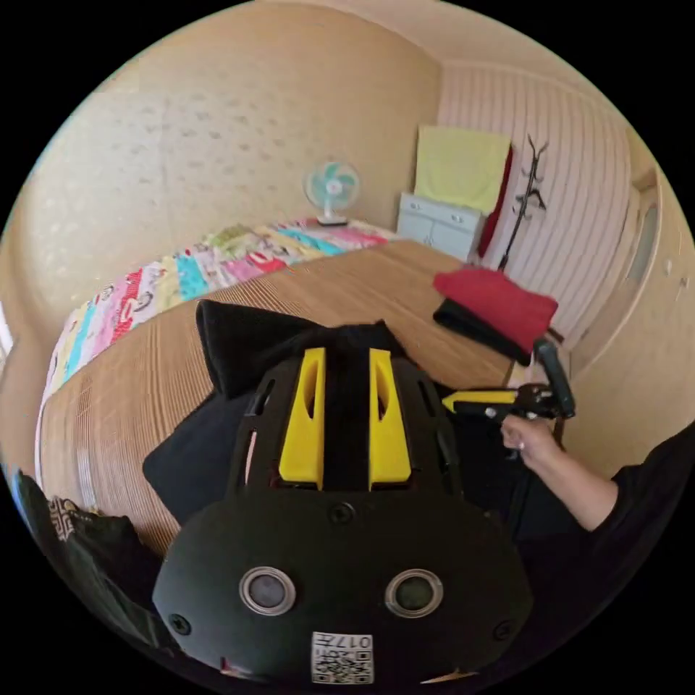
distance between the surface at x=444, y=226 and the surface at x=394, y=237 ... 4 ft
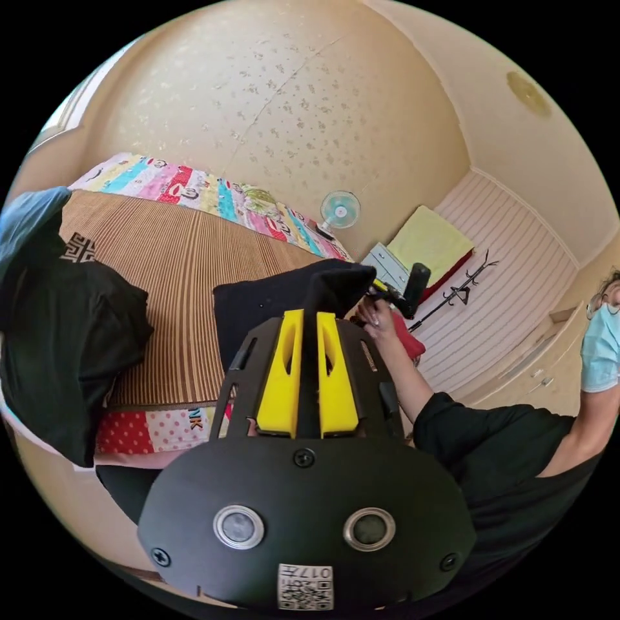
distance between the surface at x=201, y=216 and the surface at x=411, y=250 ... 10 ft
